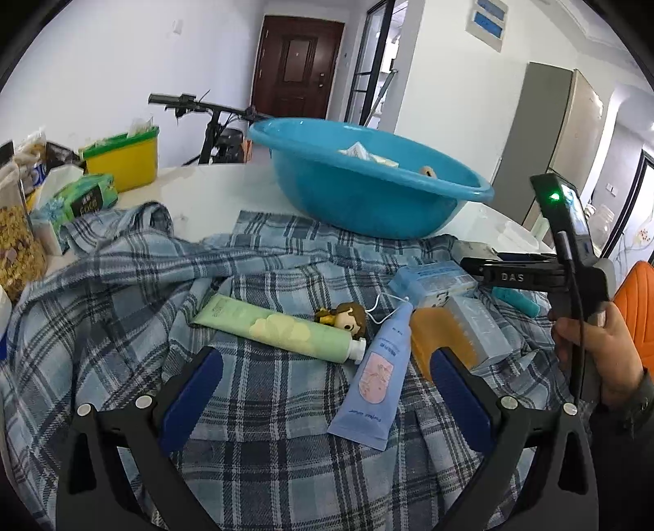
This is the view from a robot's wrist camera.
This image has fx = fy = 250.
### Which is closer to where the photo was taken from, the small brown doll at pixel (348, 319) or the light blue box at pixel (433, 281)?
small brown doll

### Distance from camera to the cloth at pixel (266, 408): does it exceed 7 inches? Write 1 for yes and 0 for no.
0

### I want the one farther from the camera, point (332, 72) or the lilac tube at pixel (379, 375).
point (332, 72)

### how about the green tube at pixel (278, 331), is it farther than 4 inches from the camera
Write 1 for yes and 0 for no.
1

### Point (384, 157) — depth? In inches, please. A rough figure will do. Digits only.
17

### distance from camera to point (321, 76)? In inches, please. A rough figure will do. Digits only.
118

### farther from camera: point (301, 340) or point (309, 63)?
point (309, 63)

